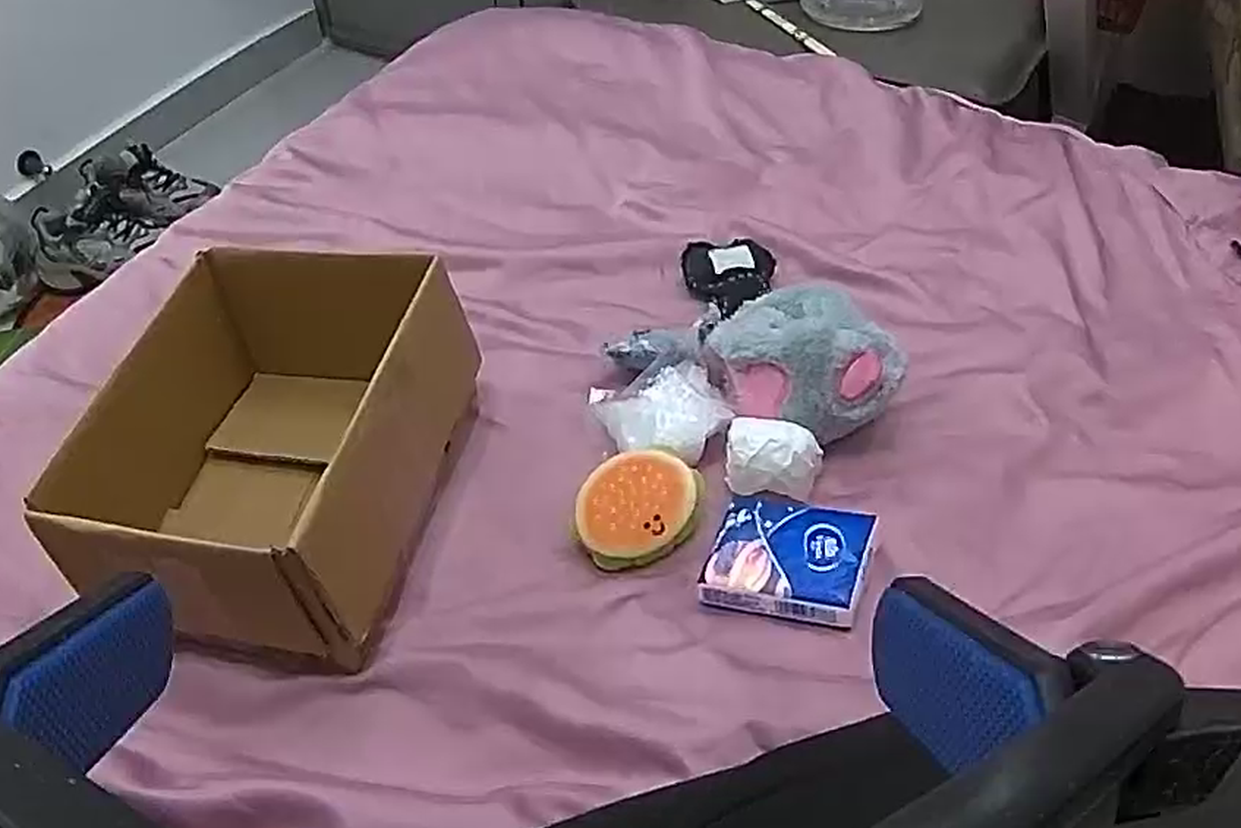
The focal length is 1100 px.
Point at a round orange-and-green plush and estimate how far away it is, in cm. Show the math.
Location: (636, 506)
Opposite edges: (583, 543), (694, 469)
Apparent span = √((694 - 583)² + (543 - 469)²) = 133 px
Real span ≈ 6.1 cm
Distance = focal length × real span / apparent span = 1100 × 6.1 / 133 = 50.5 cm
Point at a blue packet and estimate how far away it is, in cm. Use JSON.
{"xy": [783, 559], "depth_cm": 45.4}
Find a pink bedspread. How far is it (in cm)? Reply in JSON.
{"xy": [1125, 434], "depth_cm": 50.2}
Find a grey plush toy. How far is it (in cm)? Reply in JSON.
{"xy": [799, 353], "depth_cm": 49.8}
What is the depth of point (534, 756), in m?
0.419
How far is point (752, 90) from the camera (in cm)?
79.1
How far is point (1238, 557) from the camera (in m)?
0.419
